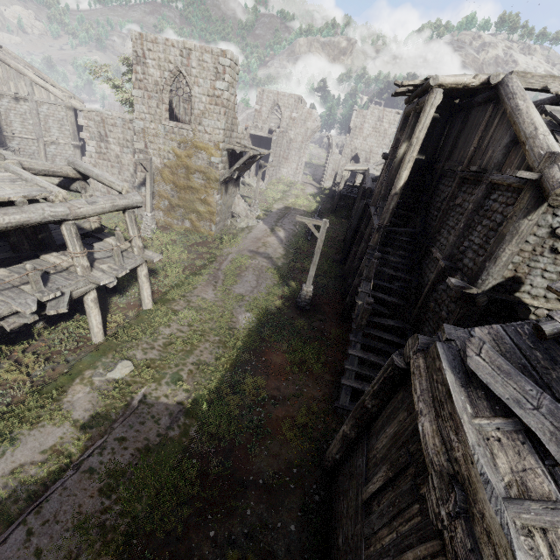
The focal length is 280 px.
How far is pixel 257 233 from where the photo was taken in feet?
74.5

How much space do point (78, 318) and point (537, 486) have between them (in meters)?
14.0

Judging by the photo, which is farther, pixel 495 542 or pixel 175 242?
pixel 175 242

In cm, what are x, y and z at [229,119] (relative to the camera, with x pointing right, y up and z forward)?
(-336, 1072, 1869)

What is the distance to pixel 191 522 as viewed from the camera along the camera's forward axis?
6305mm

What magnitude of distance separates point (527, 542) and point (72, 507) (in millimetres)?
7994

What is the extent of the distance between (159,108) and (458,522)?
73.1 ft

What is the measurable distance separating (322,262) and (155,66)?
16.0 meters

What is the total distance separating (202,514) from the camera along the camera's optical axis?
255 inches

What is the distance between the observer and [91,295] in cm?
972

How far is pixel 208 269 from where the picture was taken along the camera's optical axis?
1636cm

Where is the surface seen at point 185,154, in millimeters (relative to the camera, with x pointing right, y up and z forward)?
(-6330, 8450, 18844)

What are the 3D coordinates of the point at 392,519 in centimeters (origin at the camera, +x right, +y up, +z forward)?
(160, -340, 397)

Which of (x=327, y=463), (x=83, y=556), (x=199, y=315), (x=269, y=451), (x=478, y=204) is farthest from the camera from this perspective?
(x=199, y=315)

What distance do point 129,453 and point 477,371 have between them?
8.04 meters

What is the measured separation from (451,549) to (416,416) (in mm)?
1788

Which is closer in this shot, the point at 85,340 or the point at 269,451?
the point at 269,451

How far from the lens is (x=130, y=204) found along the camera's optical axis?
414 inches

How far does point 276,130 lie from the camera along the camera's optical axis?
34.7m

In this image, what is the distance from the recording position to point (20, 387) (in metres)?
8.29

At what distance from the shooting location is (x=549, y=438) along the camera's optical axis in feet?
9.17

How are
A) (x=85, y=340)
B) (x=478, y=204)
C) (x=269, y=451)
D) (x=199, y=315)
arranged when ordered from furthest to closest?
(x=199, y=315)
(x=85, y=340)
(x=478, y=204)
(x=269, y=451)

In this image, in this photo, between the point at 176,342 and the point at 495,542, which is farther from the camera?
the point at 176,342
